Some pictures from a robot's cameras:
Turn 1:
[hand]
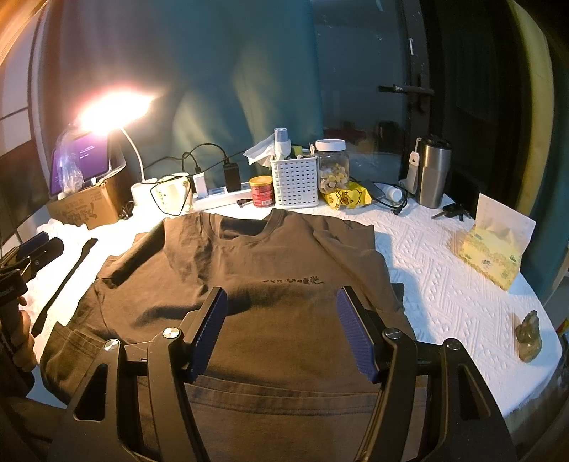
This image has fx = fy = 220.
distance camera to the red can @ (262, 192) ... 493 millimetres
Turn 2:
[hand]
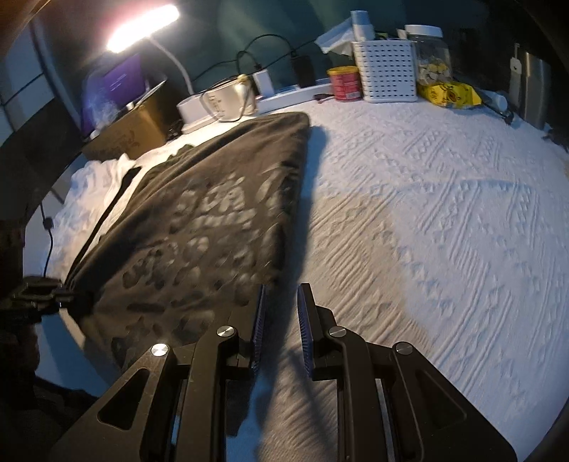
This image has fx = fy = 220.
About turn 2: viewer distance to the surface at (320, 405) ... 94 millimetres
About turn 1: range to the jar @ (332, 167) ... 441 millimetres
